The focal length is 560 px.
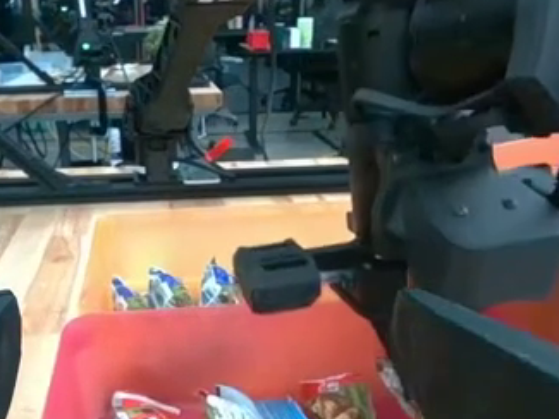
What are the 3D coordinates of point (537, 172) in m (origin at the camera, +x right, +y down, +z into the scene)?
(0.099, -0.014, 0.242)

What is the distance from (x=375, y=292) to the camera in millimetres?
270

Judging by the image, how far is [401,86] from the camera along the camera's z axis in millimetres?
242

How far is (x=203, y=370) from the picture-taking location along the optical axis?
33.1cm

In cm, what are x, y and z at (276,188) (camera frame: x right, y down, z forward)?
(-0.8, -2.9, 77.5)

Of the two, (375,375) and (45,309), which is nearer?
(375,375)

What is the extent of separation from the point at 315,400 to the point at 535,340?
0.251 metres

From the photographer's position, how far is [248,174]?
2.617 feet

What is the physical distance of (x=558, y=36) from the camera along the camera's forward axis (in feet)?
0.607

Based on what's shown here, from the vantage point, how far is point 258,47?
11.615ft

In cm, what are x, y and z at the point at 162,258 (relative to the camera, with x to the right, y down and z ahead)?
(-11.0, 4.6, 51.6)

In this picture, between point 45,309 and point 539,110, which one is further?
point 45,309

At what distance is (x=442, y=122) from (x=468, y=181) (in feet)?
0.087

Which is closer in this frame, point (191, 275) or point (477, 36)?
point (477, 36)

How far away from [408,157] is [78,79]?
173.0 cm

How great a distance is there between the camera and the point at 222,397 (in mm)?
300

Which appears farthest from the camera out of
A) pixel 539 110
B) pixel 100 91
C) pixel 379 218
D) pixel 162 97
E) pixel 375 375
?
pixel 100 91

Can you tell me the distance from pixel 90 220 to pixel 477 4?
21.17 inches

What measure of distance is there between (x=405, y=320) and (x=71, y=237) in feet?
1.800

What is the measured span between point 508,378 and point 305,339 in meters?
0.261

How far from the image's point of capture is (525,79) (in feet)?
0.608

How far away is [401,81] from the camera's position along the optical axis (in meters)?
0.242

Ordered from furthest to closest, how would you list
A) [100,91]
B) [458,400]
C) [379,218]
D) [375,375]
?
[100,91], [375,375], [379,218], [458,400]
